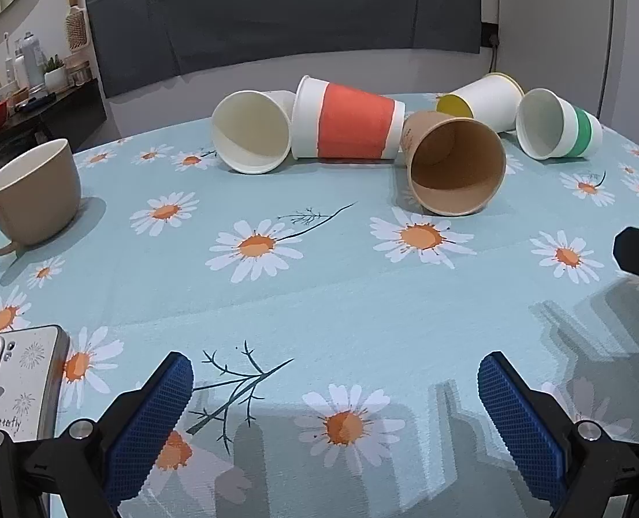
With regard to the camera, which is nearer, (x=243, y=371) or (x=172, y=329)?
(x=243, y=371)

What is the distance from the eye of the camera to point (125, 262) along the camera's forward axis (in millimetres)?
219

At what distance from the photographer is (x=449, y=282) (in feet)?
0.610

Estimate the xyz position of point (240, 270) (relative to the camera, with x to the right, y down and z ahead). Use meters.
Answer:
(-0.046, 0.007, 0.206)

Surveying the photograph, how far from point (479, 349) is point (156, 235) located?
0.220 meters

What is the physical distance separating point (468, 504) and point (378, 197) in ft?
0.689

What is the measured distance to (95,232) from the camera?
0.827ft

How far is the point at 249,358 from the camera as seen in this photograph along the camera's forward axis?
15.8 cm

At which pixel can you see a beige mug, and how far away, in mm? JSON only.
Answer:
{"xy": [34, 194], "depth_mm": 216}

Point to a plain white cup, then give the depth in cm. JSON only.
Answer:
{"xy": [250, 132], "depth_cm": 28.6}

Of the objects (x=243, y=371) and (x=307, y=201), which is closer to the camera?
(x=243, y=371)

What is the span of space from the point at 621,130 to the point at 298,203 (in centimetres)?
87.2

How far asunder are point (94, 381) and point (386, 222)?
20.1 centimetres

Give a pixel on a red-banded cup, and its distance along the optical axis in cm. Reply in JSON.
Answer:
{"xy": [349, 121], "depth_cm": 27.2}

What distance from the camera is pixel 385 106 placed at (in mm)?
272

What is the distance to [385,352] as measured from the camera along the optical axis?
0.156 m

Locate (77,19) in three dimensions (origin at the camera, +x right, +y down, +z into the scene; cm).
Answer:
(-66.9, -64.6, 62.9)

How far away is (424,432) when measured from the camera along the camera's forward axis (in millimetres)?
124

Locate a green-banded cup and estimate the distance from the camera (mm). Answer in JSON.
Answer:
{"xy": [557, 124], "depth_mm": 274}

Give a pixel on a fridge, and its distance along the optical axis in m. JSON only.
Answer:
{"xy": [594, 24], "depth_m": 0.518}

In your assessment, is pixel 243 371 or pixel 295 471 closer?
pixel 295 471

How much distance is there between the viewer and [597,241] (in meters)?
0.203

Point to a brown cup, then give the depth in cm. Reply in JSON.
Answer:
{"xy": [453, 163], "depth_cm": 26.2}
